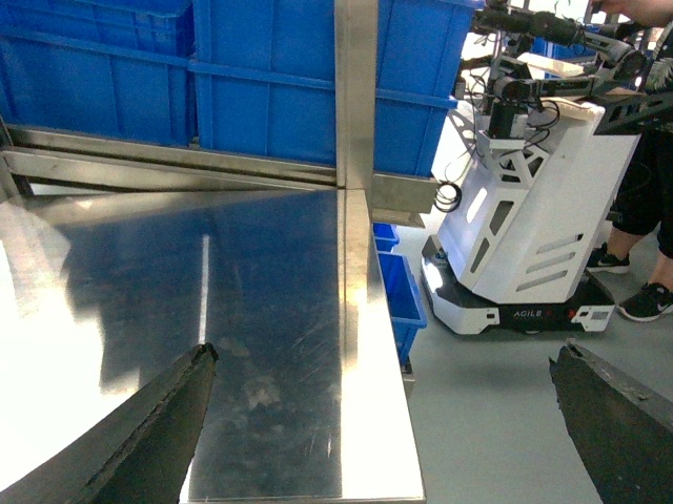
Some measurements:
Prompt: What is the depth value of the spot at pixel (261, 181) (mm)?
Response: Maybe 770 mm.

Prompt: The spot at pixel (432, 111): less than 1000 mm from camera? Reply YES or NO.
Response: YES.

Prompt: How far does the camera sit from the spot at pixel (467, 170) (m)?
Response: About 1.642 m from the camera.

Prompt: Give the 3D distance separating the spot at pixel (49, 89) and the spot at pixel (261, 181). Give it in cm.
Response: 44.0 cm or so.

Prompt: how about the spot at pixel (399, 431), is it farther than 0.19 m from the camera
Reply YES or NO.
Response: YES.

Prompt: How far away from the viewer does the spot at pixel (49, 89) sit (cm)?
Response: It's 78.8 cm away.

